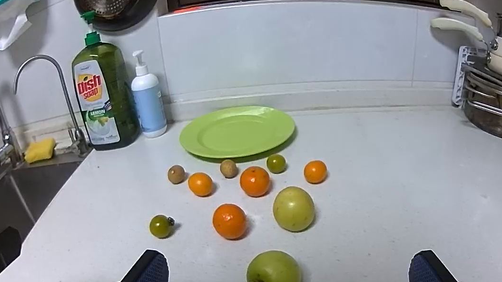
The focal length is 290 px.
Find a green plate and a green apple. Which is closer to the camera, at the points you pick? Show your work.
Green plate: at (246, 130), depth ≈ 57.7 cm
Green apple: at (272, 272), depth ≈ 24.2 cm
Compare the depths: 24.2 < 57.7
Answer: green apple
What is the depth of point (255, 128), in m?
0.579
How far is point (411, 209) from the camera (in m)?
0.366
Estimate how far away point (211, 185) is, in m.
0.405
